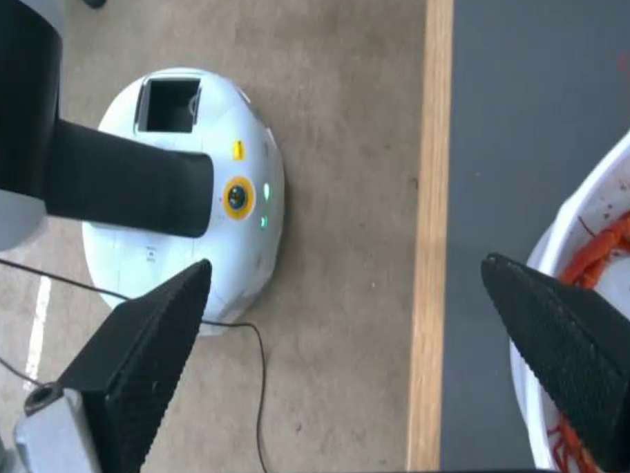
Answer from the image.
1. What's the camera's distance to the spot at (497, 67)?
271 mm
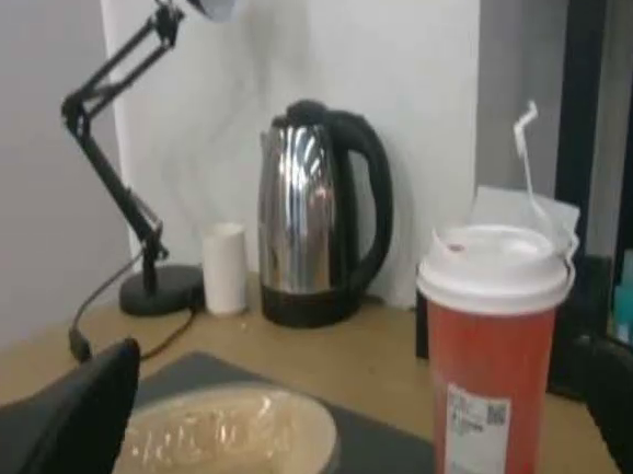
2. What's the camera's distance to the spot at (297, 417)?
447 mm
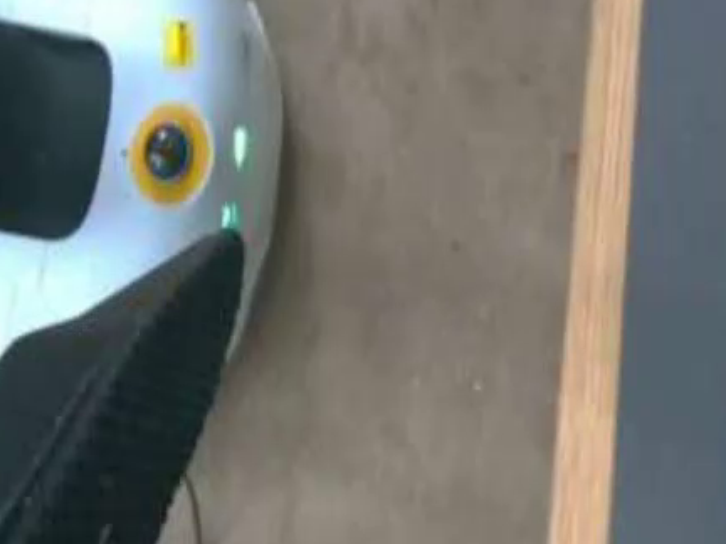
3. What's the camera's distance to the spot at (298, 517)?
1185 mm
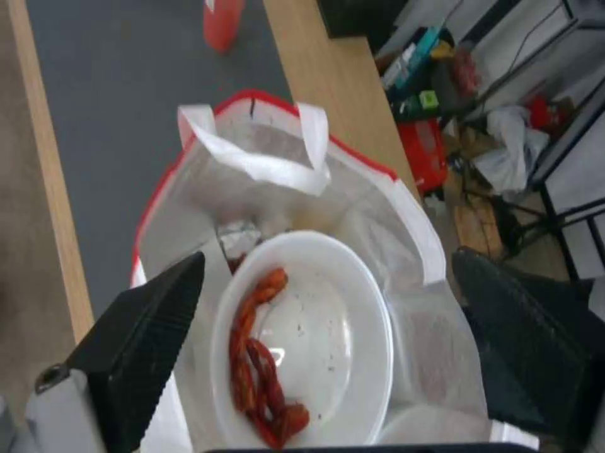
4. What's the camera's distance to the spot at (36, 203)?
1084 mm
